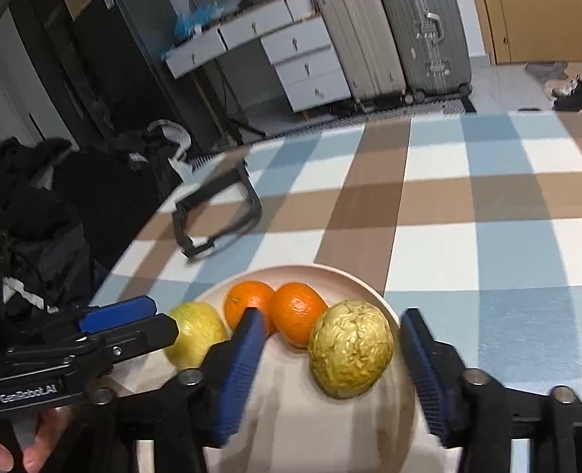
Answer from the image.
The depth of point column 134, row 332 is 15 cm.
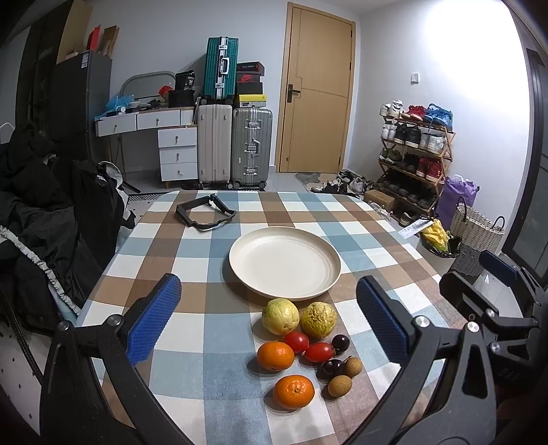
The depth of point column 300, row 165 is 252 cm.
